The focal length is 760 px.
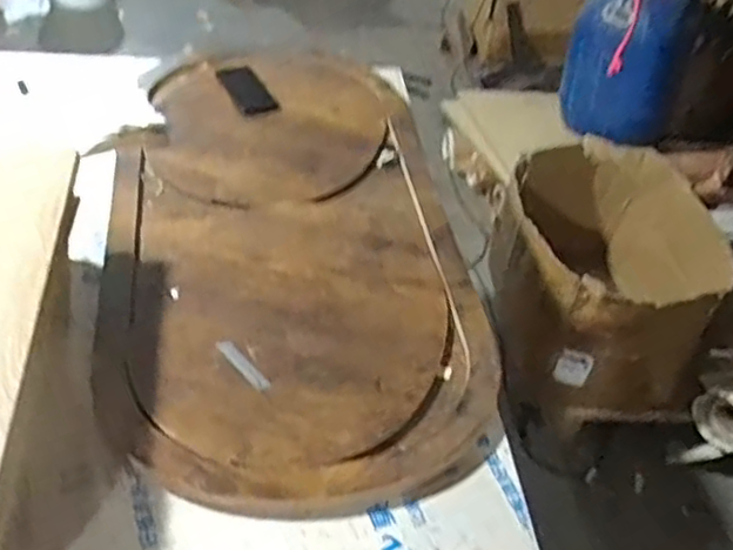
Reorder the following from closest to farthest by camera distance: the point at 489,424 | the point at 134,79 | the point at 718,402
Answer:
the point at 489,424, the point at 134,79, the point at 718,402

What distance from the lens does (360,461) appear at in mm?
945

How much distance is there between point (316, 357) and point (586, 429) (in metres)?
1.298

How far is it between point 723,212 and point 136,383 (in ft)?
7.400

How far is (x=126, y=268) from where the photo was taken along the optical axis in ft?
3.826

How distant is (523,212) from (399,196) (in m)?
0.583

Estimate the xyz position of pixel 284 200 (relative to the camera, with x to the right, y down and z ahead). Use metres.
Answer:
(-0.139, -0.127, 1.302)

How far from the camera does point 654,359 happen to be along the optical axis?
1817mm

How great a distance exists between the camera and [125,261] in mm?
1176

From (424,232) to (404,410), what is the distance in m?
0.375

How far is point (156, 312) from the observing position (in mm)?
1097

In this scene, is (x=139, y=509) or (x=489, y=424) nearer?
(x=139, y=509)

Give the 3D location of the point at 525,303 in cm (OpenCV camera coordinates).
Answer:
(42.7, 7.7, 204.9)

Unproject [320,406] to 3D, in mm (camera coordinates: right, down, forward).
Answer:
(-60, 168, 980)

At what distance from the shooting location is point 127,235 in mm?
1215

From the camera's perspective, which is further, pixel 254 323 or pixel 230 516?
pixel 254 323

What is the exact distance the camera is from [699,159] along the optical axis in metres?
2.528

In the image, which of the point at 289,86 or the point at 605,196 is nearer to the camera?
the point at 289,86

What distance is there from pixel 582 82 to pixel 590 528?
135.0 centimetres

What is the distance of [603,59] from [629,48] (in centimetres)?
7.8

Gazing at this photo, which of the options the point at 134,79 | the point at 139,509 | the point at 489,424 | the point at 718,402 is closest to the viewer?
the point at 139,509

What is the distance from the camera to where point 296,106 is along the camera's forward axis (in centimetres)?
148.8

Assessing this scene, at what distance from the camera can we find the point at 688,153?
2.567 metres
